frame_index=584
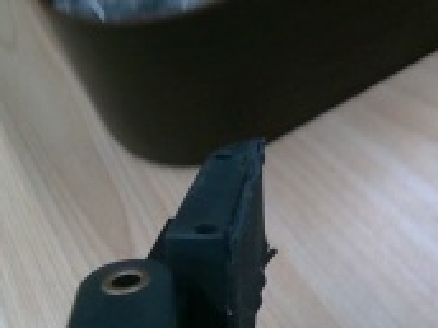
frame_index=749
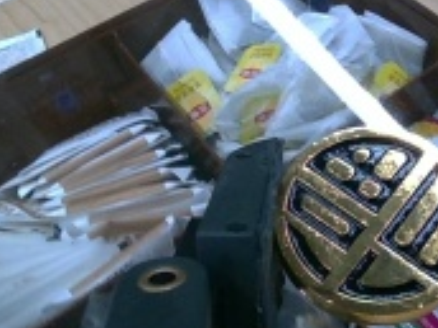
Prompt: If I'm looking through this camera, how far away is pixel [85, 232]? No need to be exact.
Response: 23 cm

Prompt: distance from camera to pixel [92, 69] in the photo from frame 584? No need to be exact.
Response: 18 cm

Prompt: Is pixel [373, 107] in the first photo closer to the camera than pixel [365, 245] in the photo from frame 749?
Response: no

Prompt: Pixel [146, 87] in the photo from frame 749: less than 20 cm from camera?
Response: no

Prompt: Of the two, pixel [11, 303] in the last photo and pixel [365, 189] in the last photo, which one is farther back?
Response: pixel [11, 303] in the last photo

